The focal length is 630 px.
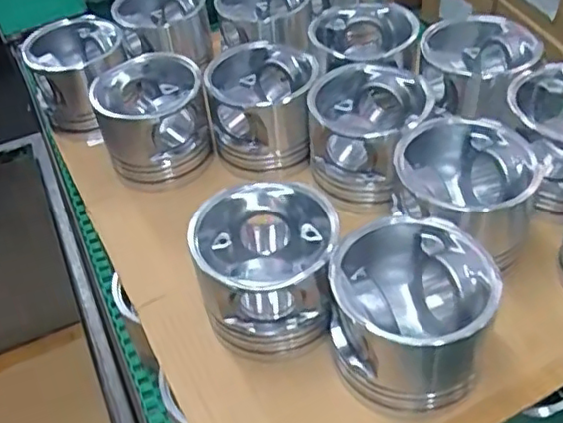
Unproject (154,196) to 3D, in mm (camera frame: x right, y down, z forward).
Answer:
(-131, -16, 646)

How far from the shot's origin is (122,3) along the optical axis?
2.442 ft

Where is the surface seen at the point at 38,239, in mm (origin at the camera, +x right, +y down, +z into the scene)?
(-447, 52, 1135)

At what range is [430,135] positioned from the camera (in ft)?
1.831

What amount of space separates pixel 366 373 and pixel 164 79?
40.0 centimetres

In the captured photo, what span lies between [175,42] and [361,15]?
0.217m

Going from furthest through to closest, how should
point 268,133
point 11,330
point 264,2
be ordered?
1. point 11,330
2. point 264,2
3. point 268,133

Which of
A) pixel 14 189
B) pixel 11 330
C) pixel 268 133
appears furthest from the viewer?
pixel 11 330

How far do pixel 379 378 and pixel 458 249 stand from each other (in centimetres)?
10.7

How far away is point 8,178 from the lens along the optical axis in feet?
3.453

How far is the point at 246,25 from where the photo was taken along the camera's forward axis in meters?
0.720

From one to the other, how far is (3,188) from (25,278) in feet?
0.708

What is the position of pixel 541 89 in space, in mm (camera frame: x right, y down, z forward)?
(245, -115, 609)

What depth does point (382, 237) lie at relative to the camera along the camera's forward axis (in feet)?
1.563

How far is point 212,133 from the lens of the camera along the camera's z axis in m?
0.662

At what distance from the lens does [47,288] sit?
1224mm

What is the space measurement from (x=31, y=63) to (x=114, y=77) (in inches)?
4.84

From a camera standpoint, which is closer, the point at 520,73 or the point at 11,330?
the point at 520,73

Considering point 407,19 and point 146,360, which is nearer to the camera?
point 146,360

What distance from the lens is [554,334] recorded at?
0.513 metres

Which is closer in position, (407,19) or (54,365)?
(407,19)

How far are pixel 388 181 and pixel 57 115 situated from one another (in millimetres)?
379

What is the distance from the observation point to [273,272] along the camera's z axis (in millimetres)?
456
